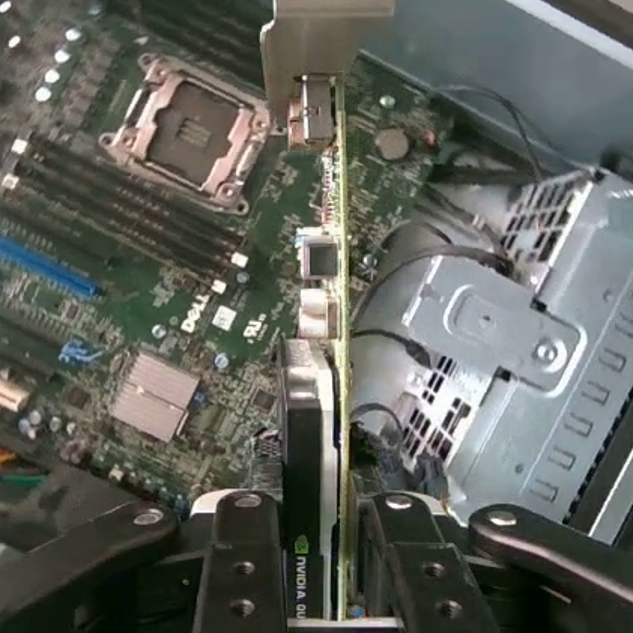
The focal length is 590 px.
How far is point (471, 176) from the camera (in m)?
0.391
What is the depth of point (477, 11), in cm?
25.4
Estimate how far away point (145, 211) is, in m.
0.369
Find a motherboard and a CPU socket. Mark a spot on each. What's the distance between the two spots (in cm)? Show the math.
Motherboard: pixel (83, 298), depth ~ 37.2 cm
CPU socket: pixel (193, 133), depth ~ 36.8 cm
Offset across the image ~ 12.4 cm
Depth offset = 37.2 - 36.8 = 0.4 cm
Straight-line distance = sqrt(offset across the image**2 + depth offset**2) = sqrt(12.4**2 + 0.4**2) = 12.4 cm
